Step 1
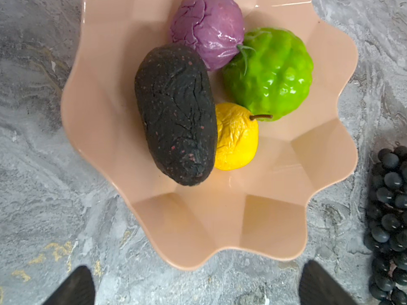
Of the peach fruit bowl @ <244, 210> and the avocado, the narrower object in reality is the avocado.
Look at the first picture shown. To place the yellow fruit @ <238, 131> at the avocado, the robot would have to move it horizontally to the left in the image.
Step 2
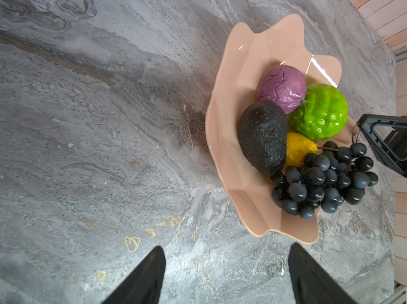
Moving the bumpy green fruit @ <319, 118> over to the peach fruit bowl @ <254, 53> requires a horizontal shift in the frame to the left.
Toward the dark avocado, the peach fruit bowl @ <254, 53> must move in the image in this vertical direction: down.
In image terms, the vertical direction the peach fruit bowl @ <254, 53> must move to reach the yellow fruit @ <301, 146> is down.
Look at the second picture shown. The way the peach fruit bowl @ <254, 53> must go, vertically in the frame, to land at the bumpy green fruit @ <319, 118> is down.
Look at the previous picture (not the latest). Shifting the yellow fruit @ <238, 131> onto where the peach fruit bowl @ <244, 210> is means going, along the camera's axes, 0.3 inches right, 2.4 inches down and 0.9 inches forward.
